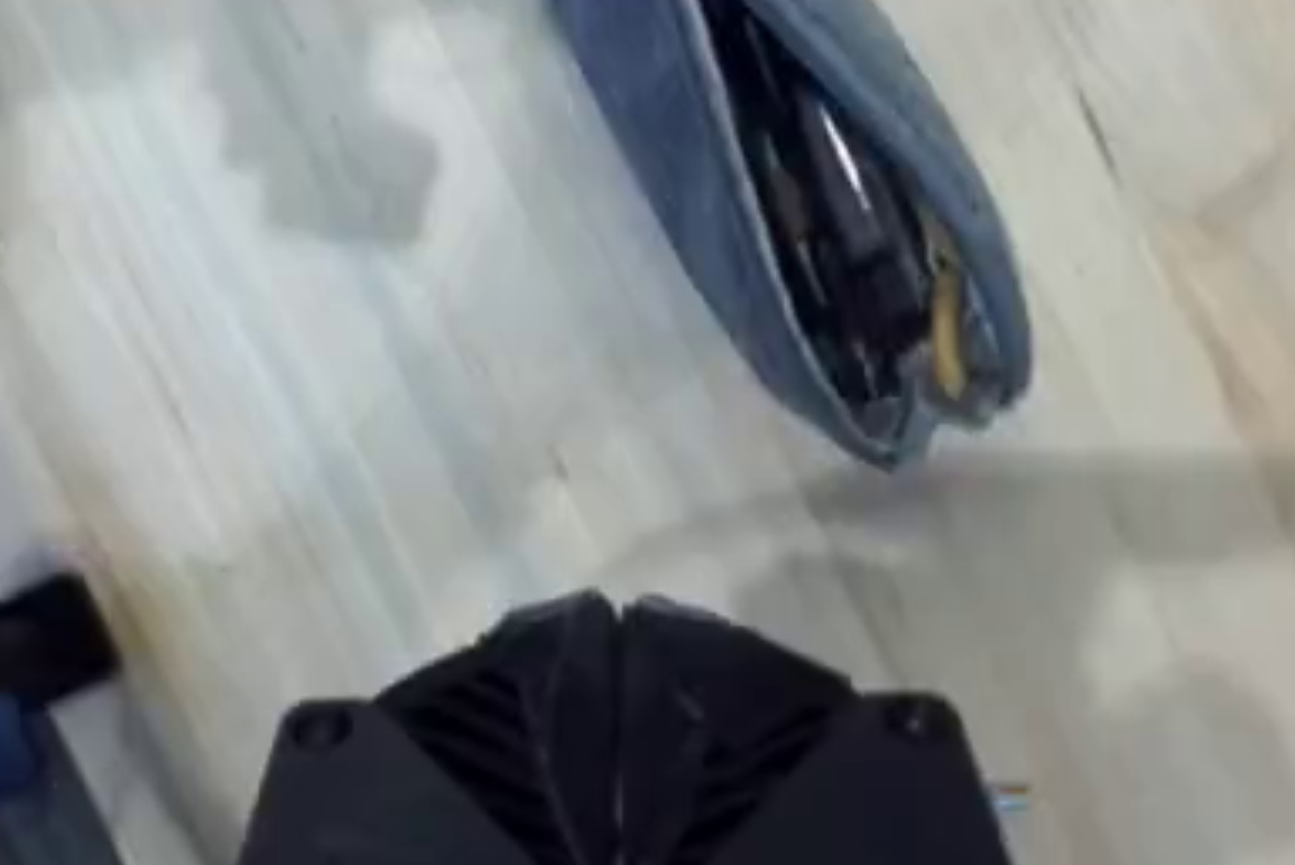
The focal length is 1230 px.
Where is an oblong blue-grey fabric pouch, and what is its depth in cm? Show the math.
Location: (620, 52)
Opposite edges: (671, 236), (936, 96)
Apparent size = sqrt((936 - 671)**2 + (236 - 96)**2) = 300 px
Actual size ~ 9.1 cm
Depth = focal length * actual size / apparent size = 1230 * 9.1 / 300 = 37.3 cm
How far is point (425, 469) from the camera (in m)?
0.46
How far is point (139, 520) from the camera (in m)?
0.48
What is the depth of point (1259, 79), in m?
0.39
